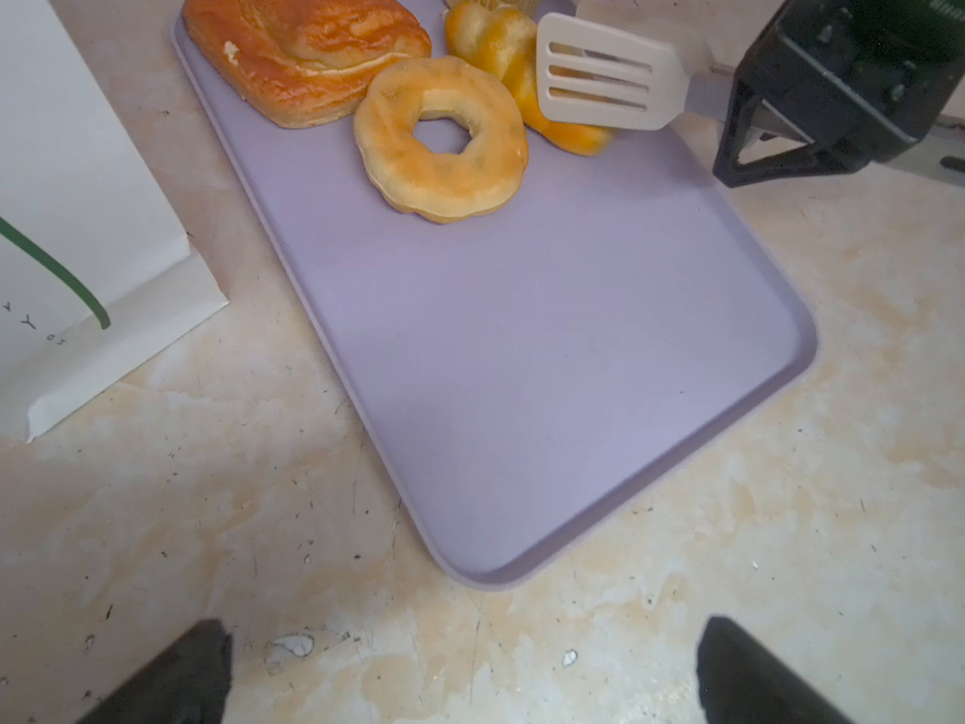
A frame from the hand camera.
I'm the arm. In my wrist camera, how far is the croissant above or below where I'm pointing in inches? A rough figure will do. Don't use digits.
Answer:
up five inches
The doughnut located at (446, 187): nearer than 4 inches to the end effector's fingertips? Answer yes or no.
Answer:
no
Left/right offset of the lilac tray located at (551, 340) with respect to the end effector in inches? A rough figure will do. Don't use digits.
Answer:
right two inches
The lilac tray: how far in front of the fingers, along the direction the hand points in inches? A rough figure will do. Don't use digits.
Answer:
eight inches
